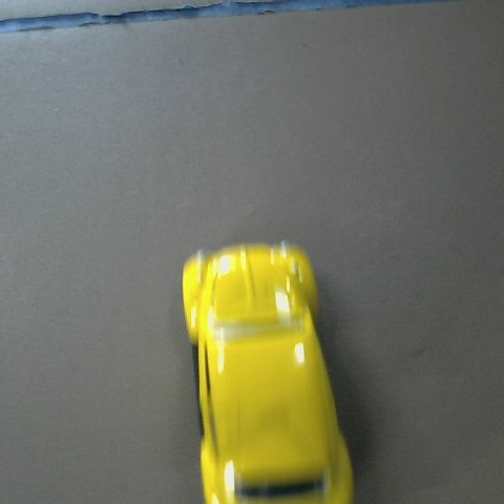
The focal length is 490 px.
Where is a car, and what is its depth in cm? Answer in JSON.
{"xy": [272, 438], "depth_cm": 13.9}
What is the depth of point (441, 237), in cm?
19.8
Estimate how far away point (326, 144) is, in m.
0.22
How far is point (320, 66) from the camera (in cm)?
23.3
